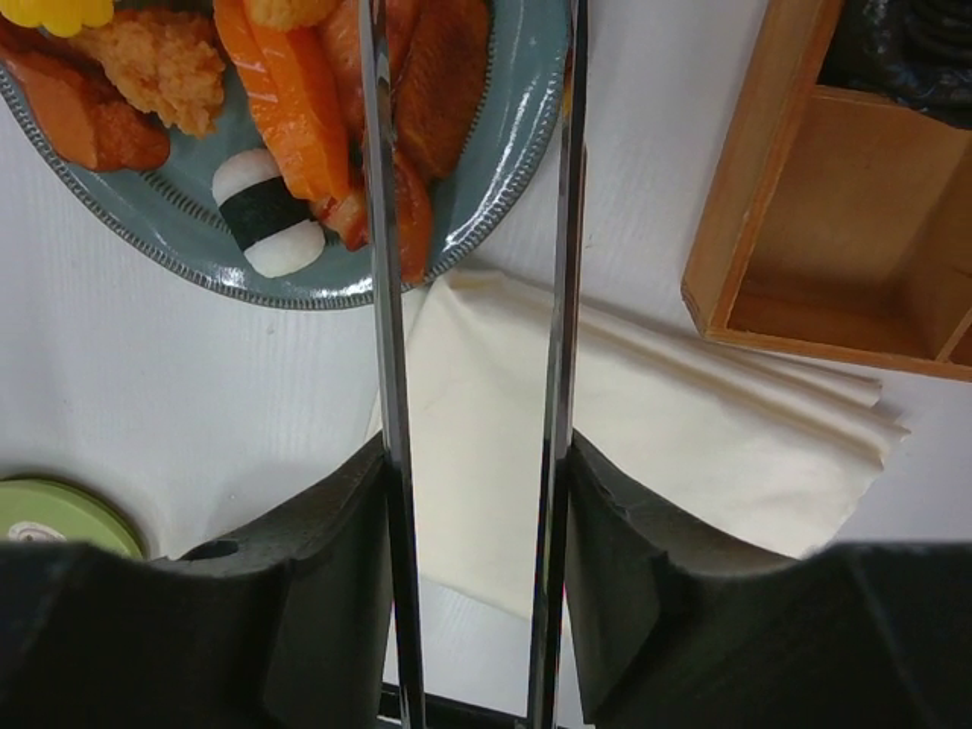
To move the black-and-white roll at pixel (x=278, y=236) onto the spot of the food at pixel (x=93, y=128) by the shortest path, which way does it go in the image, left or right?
left
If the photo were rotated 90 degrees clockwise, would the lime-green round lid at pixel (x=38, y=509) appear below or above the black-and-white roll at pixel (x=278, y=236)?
above
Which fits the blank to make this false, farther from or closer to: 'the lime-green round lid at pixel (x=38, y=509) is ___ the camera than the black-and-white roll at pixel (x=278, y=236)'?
closer to
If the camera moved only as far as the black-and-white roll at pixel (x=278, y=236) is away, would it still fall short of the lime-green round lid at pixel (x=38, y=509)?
yes
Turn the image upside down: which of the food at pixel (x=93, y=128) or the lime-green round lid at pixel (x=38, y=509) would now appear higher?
the lime-green round lid
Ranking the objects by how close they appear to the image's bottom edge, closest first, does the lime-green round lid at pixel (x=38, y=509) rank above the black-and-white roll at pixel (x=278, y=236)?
yes
